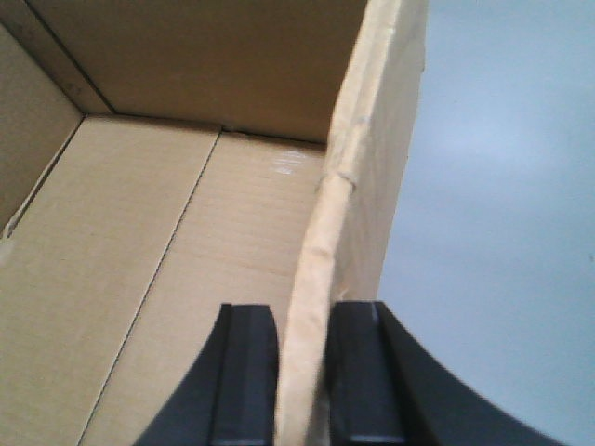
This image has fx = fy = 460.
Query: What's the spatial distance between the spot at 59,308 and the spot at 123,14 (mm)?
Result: 200
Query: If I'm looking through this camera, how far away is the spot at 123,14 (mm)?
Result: 290
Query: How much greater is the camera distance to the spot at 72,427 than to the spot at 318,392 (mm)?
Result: 194
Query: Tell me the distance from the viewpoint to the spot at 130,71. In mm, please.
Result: 344
